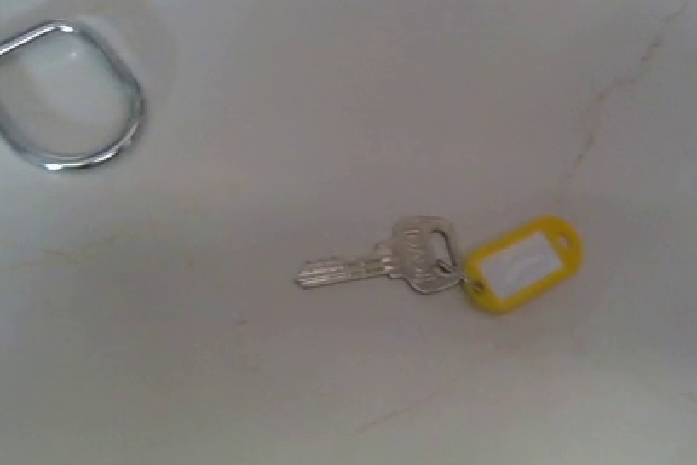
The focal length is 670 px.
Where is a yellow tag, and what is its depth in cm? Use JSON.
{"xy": [508, 271], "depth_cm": 21.5}
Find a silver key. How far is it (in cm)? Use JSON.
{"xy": [406, 258], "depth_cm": 20.8}
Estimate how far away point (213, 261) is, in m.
0.191
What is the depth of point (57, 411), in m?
0.167
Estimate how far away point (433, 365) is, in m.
0.200
